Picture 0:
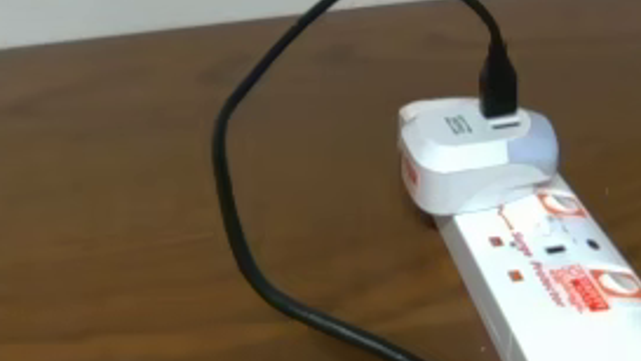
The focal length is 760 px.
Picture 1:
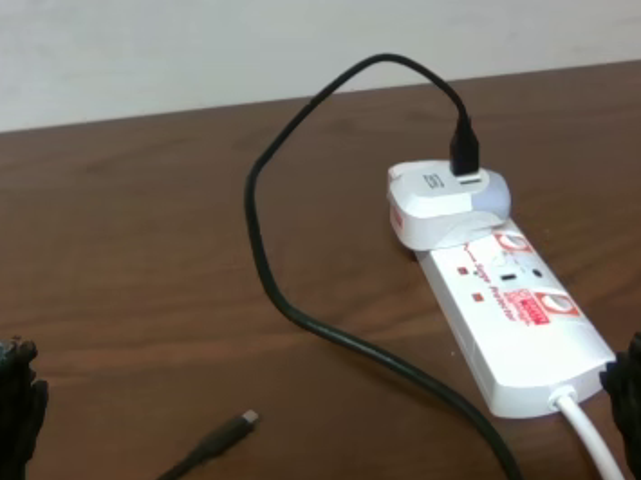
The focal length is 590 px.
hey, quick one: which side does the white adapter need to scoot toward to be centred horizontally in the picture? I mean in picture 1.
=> Left
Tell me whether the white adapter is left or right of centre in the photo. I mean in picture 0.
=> Right
